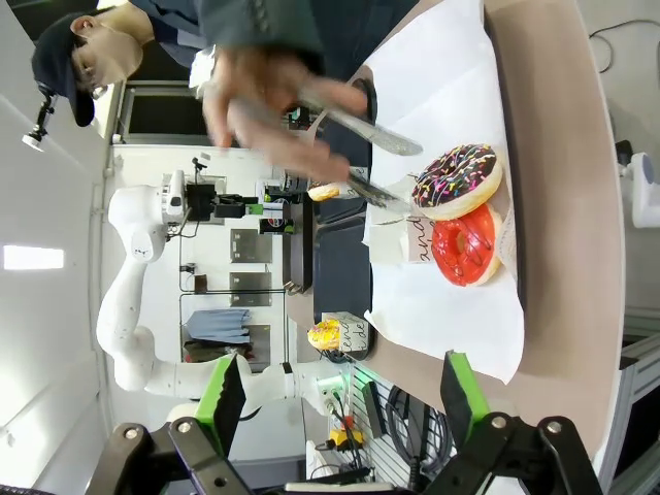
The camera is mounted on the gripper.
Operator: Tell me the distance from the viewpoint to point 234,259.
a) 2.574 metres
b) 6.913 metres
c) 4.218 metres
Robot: c
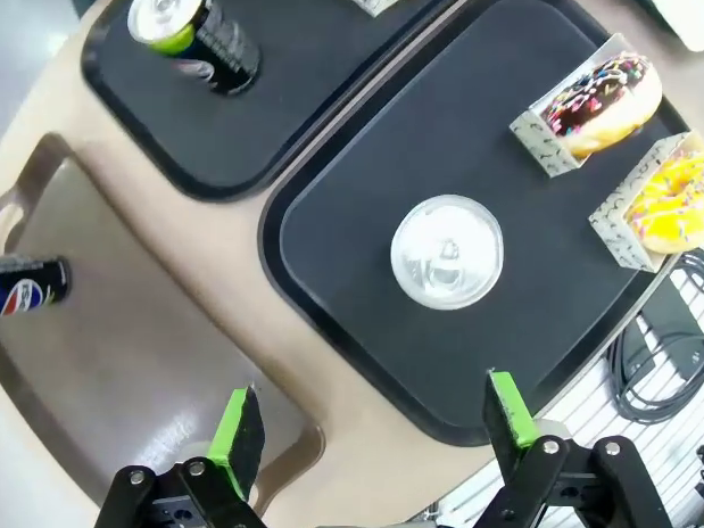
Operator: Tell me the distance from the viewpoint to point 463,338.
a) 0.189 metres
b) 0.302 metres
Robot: b
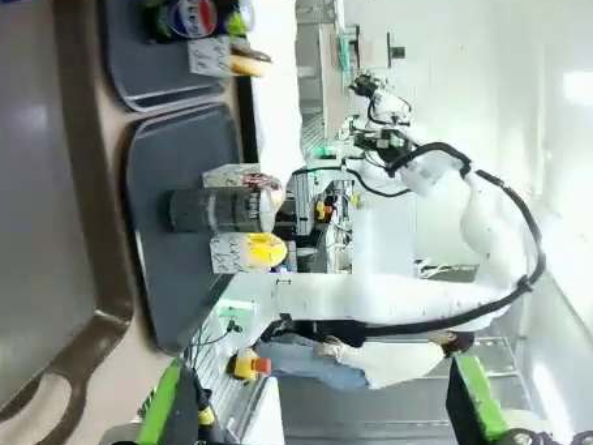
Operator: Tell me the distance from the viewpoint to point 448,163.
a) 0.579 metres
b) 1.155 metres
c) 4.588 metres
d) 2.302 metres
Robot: b
